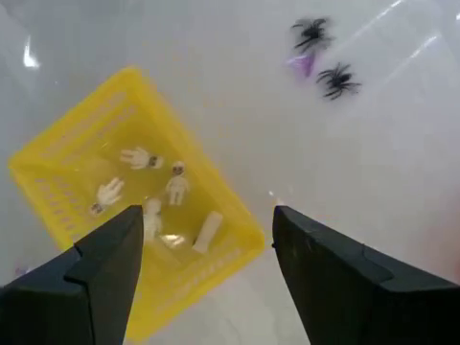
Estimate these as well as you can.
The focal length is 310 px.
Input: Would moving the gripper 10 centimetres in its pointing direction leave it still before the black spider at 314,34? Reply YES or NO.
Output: YES
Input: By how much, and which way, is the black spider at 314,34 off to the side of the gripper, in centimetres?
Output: 10 centimetres to the right
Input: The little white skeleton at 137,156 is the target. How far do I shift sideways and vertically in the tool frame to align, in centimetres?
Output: 5 centimetres to the left, then 2 centimetres down
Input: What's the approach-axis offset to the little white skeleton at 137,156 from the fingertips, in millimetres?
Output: roughly 142 millimetres
